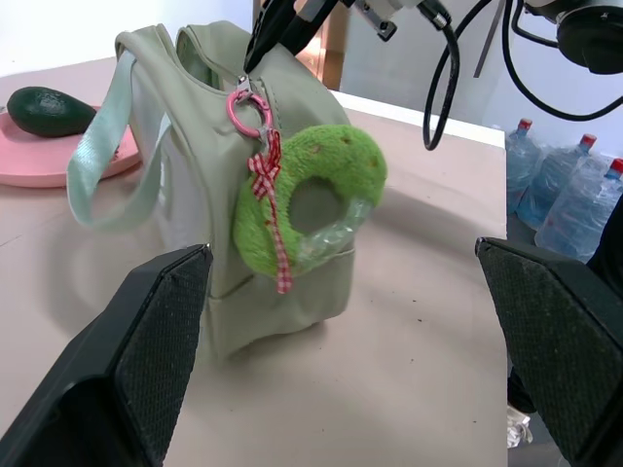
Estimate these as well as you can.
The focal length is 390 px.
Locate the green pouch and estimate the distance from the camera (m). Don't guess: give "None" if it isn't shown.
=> (195,195), 0.171 m
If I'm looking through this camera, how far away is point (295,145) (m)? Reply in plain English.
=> Relative to the camera, point (295,145) sits at a depth of 0.173 m.
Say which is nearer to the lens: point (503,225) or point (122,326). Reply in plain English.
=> Comparing point (503,225) and point (122,326), the smaller distance from the camera belongs to point (122,326).
